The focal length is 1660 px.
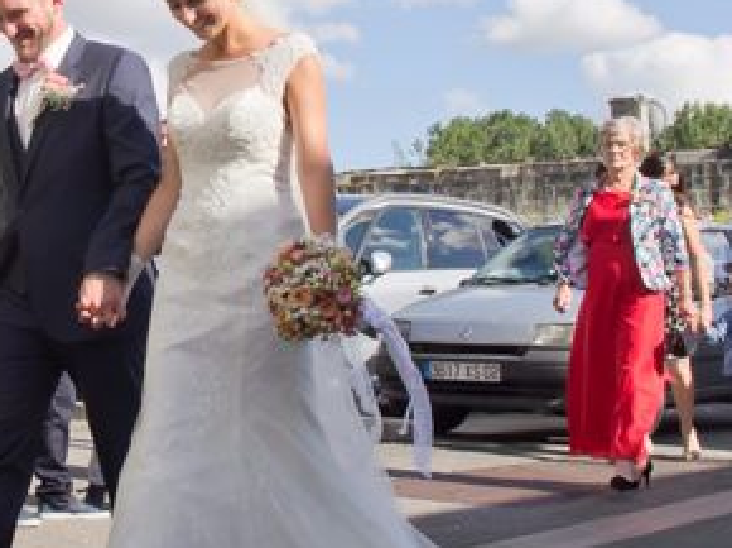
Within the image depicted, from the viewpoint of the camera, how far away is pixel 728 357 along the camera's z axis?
1120 cm

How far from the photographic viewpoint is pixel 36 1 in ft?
16.6

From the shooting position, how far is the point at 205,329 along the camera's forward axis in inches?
190

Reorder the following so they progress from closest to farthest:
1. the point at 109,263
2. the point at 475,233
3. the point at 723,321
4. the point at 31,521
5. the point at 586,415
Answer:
1. the point at 109,263
2. the point at 31,521
3. the point at 586,415
4. the point at 723,321
5. the point at 475,233

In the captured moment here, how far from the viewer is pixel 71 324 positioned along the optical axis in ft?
16.0

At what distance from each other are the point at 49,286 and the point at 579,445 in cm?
523

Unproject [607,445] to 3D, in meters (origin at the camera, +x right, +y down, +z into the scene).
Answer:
(1.34, 0.95, 9.34)

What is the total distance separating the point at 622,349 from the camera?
31.0 ft

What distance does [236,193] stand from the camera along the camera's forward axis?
4.92 m

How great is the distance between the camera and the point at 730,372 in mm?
11132

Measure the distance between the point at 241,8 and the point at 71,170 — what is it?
0.71 m

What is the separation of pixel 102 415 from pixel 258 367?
21.8 inches

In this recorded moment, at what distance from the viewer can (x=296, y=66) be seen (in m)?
4.97

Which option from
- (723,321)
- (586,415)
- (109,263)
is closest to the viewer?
(109,263)

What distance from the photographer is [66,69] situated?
16.9 ft

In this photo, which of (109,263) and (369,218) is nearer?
(109,263)

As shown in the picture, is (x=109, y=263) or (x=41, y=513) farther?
(x=41, y=513)

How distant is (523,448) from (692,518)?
12.7 feet

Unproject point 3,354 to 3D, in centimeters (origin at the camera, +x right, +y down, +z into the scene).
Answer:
(-108, 24, 492)

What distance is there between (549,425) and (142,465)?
9.59 meters

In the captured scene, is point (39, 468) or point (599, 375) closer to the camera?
point (39, 468)

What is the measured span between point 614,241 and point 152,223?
4938 mm

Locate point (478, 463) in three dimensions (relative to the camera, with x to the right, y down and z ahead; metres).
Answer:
(0.71, 1.20, 10.64)
